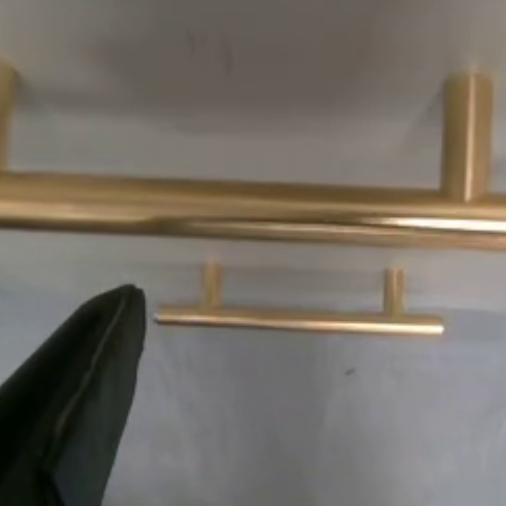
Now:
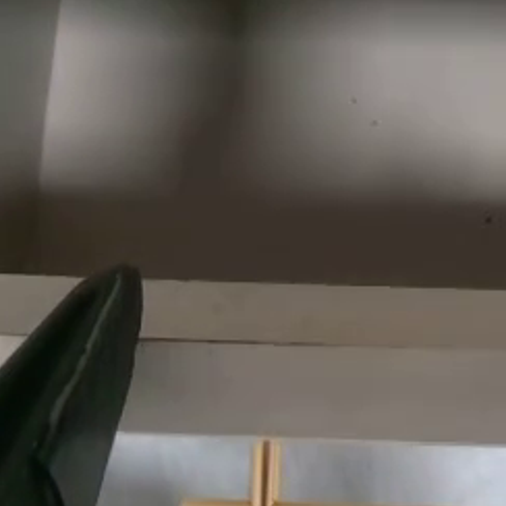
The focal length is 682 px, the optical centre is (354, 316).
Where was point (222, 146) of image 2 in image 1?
out of view
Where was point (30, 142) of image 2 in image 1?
out of view
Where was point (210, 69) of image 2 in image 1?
out of view
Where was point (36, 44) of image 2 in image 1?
out of view
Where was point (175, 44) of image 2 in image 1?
out of view
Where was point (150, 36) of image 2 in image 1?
out of view
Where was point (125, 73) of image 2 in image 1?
out of view
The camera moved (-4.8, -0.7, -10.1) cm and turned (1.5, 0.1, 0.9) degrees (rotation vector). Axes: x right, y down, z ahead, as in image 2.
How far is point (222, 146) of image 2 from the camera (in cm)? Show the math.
Match in image 1: out of view, so can't triangulate
Depth by eye ≈ 31.4 cm
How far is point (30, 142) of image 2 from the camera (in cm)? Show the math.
Match in image 1: out of view, so can't triangulate
Depth by eye ≈ 29.9 cm
